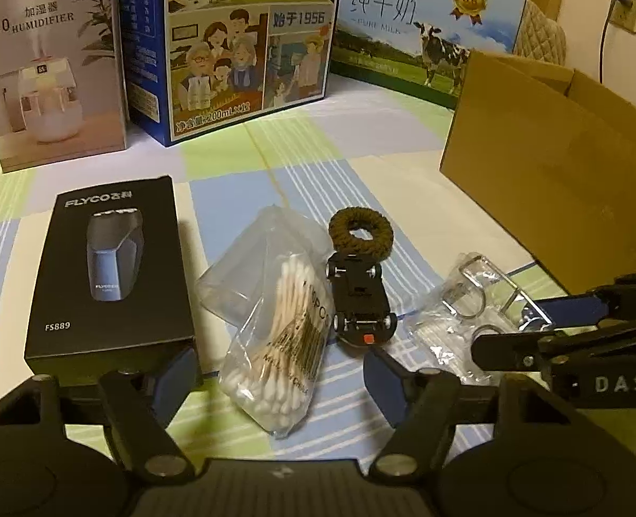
Find the real distance, not the image one, between pixel (340, 263) and pixel (214, 46).
A) 125mm
B) 233mm

B) 233mm

Need depth of pixel (214, 46) from the camera.
A) 935mm
B) 539mm
C) 310mm

C) 310mm

Of pixel (193, 86) and pixel (486, 30), which one is farther from the camera?
A) pixel (486, 30)
B) pixel (193, 86)

A) pixel (486, 30)

Looking at this photo, would you say pixel (425, 449) is nearer to the camera than pixel (254, 131)?
A) No
B) Yes

B) Yes

please estimate depth for pixel (340, 263)
A) 113mm
B) 233mm

B) 233mm

